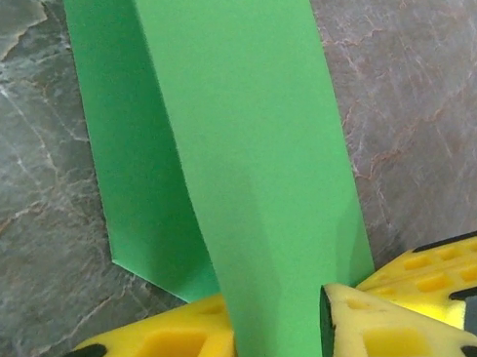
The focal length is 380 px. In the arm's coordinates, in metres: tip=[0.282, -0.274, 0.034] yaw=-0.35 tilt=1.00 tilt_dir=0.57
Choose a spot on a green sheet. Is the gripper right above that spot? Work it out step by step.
Green sheet: at (231, 43)
Where the gripper would land: (273, 304)
Error right in the image ≈ -0.017 m
Error up in the image ≈ 0.066 m
Image right, in the arm's axes = (cos(yaw), sin(yaw)) = (cos(-0.35), sin(-0.35)) = (0.939, -0.343)
Image up, in the arm's axes = (-sin(yaw), cos(yaw)) = (0.343, 0.939)
Move = error right × image right + error up × image up = -0.017 × (0.939, -0.343) + 0.066 × (0.343, 0.939) = (0.007, 0.068) m
New position = tip + move = (0.282, -0.274) + (0.007, 0.068) = (0.289, -0.206) m
Length of the move = √(0.007² + 0.068²) = 0.068 m
Lined up (within 0.02 m)? 0.068 ≥ 0.02, so no
